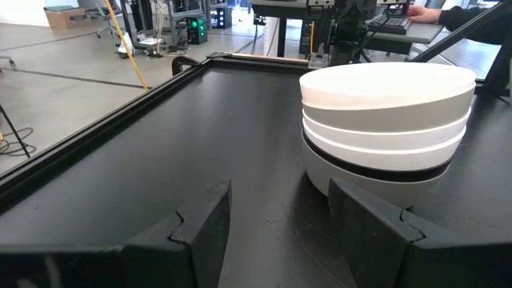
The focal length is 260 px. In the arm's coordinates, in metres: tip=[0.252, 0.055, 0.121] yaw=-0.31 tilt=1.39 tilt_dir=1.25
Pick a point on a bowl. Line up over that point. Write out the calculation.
Bowl: pixel (418, 139)
Spot straight below the gripper: below the picture
Gap right in the picture: about 0.121 m
Gap up in the picture: about 0.099 m
Picture right, in the arm's axes = (cos(yaw), sin(yaw)) = (cos(-0.31), sin(-0.31)) = (0.952, -0.305)
Picture up, in the arm's axes = (-sin(yaw), cos(yaw)) = (0.305, 0.952)
Move = gap right * picture right + gap up * picture up = 0.121 * (0.952, -0.305) + 0.099 * (0.305, 0.952) = (0.145, 0.057) m
Goal = tip + move = (0.252, 0.055) + (0.145, 0.057) = (0.397, 0.112) m
Length of the move = sqrt(0.145^2 + 0.057^2) = 0.156 m
Already lined up (within 0.02 m)? 0.156 >= 0.02, so no
